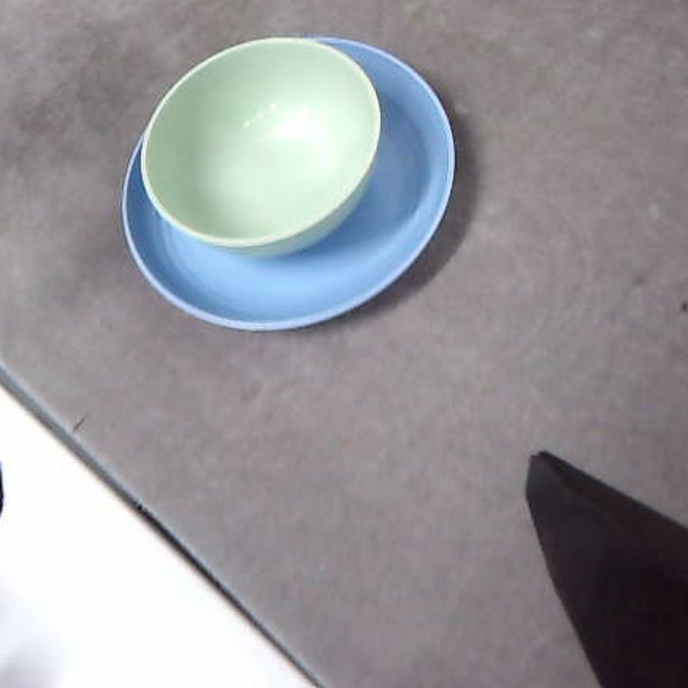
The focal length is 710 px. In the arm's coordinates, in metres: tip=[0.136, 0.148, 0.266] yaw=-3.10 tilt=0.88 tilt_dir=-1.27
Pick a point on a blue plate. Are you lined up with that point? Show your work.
Blue plate: pixel (403, 197)
Spot straight below the gripper: (419, 601)
Error right in the picture ≈ 0.012 m, after correcting for the viewing angle (in raw pixels, the point is left of the landing spot)
Error up in the picture ≈ 0.214 m
Picture right, in the arm's axes = (cos(yaw), sin(yaw)) = (cos(-3.10), sin(-3.10)) = (-0.999, -0.042)
Picture up, in the arm's axes = (-sin(yaw), cos(yaw)) = (0.042, -0.999)
Move = error right * picture right + error up * picture up = 0.012 * (-0.999, -0.042) + 0.214 * (0.042, -0.999) = (-0.003, -0.214) m
Target = tip + move = (0.136, 0.148) + (-0.003, -0.214) = (0.133, -0.066) m
Distance to move = sqrt((-0.003)^2 + (-0.214)^2) = 0.214 m
Lined up (within 0.02 m)? 0.214 >= 0.02, so no
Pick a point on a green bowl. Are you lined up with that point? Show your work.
Green bowl: pixel (260, 141)
Spot straight below the gripper: (419, 601)
Error right in the picture ≈ -0.070 m
Error up in the picture ≈ 0.263 m
Picture right, in the arm's axes = (cos(yaw), sin(yaw)) = (cos(-3.10), sin(-3.10)) = (-0.999, -0.042)
Picture up, in the arm's axes = (-sin(yaw), cos(yaw)) = (0.042, -0.999)
Move = error right * picture right + error up * picture up = -0.070 * (-0.999, -0.042) + 0.263 * (0.042, -0.999) = (0.081, -0.260) m
Target = tip + move = (0.136, 0.148) + (0.081, -0.260) = (0.217, -0.112) m
Distance to move = sqrt(0.081^2 + (-0.260)^2) = 0.272 m
Lined up (within 0.02 m)? 0.272 >= 0.02, so no
